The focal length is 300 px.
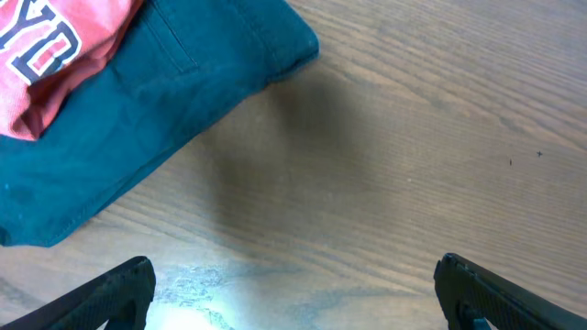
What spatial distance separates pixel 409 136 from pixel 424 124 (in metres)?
0.022

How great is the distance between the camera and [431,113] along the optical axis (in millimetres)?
299

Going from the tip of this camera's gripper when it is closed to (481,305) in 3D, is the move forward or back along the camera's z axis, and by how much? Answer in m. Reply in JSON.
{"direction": "back", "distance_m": 0.022}

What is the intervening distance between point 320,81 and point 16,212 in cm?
24.7

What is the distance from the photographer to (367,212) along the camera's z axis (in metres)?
0.265

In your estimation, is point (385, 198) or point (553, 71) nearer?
point (385, 198)

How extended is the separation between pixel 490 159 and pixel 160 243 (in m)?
0.317

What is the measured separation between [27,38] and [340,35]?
0.811 feet

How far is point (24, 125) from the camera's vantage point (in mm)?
162

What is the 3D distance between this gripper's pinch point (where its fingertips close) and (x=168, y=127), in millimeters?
154

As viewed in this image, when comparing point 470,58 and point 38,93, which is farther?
point 470,58

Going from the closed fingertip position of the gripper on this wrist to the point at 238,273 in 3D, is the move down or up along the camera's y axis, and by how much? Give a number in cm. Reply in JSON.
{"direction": "down", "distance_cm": 5.2}

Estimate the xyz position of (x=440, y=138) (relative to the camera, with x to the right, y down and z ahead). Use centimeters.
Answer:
(14.4, -2.6, 29.4)

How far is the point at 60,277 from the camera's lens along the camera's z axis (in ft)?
0.707

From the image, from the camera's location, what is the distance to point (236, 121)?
26.4 cm

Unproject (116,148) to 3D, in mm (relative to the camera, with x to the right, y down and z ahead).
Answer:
(-117, -11, 192)

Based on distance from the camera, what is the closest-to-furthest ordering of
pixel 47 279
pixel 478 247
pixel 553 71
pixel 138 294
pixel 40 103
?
pixel 138 294, pixel 40 103, pixel 47 279, pixel 478 247, pixel 553 71

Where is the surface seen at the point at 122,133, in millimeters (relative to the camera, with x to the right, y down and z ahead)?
(-112, -21, 191)

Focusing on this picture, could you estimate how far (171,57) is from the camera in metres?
0.215

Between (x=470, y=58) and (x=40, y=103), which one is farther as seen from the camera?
(x=470, y=58)

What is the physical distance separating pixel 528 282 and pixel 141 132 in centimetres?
35.4

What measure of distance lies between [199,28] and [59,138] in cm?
12.1

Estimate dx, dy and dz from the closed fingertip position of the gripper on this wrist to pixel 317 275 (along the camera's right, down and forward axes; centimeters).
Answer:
(1.9, 5.7, 15.1)

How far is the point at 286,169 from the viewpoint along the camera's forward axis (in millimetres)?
262

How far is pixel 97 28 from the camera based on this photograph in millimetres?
183

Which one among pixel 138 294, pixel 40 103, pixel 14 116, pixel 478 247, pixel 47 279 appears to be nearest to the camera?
pixel 138 294

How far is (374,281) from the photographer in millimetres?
252
